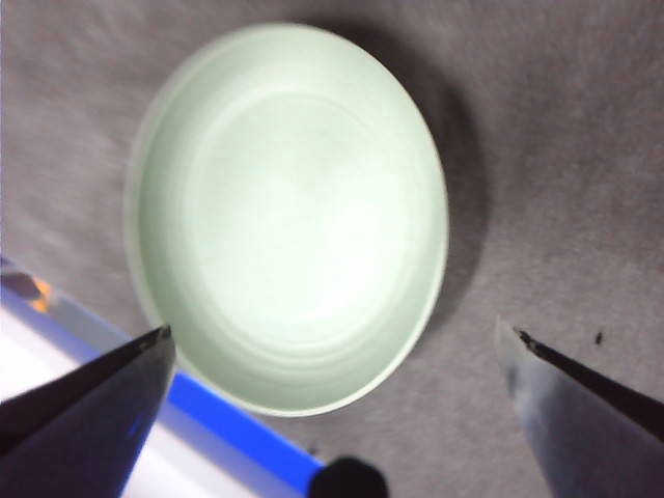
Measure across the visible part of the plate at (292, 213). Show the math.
True size ~ 20.3 cm
Opposite edges: (286, 24), (286, 416)
Apparent size = 416 - 24 = 392 px
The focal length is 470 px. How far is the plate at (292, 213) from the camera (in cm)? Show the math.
Depth = focal length * true size / apparent size = 470 * 20.3 / 392 = 24.3 cm
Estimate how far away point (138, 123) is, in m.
0.320
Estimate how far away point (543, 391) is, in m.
0.110
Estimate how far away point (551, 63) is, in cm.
20.0
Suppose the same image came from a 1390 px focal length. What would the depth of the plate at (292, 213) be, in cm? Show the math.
Depth = focal length * true size / apparent size = 1390 * 20.3 / 392 = 72.0 cm
